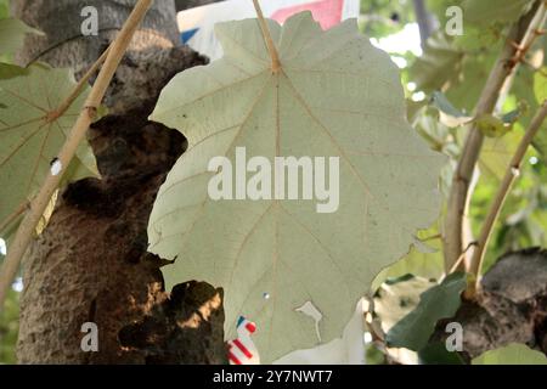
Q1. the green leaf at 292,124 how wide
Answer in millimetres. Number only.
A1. 141

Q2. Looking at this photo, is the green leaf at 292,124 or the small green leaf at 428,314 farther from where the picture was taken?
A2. small green leaf

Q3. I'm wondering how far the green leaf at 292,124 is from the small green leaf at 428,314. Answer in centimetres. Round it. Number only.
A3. 20

